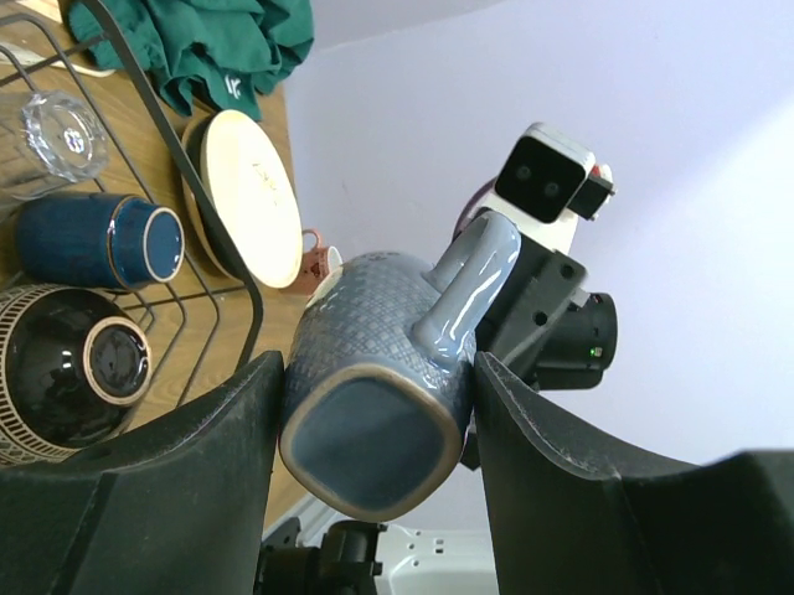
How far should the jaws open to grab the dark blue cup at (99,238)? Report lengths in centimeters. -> 5.9 cm.
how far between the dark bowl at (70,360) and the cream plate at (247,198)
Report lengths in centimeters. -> 33.0 cm.
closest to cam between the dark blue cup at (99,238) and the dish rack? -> The dark blue cup.
